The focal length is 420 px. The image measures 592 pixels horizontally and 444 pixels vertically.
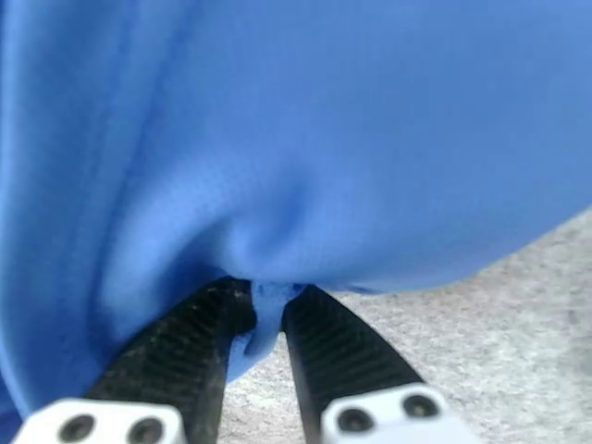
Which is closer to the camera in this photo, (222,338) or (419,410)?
(419,410)

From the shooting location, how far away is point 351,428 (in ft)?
0.247

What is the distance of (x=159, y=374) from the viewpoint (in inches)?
3.38

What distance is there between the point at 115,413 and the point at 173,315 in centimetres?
3.0

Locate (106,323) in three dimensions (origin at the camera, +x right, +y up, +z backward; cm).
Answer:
(-5.0, -2.8, -11.4)

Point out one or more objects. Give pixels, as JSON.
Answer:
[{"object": "blue shirt", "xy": [325, 140]}]

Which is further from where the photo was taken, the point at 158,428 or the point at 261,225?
the point at 261,225

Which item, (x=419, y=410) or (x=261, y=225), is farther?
(x=261, y=225)

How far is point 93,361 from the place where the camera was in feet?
0.379

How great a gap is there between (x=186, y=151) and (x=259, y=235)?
28mm

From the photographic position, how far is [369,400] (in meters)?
0.077

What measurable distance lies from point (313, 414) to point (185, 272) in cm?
5.0

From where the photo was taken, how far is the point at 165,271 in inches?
4.32

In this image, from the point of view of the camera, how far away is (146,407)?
0.245ft

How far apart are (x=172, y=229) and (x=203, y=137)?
0.079 feet

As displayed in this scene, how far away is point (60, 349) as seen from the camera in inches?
4.32

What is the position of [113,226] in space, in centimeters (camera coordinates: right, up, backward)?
(-4.5, -0.2, -10.6)

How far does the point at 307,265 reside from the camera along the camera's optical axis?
111mm
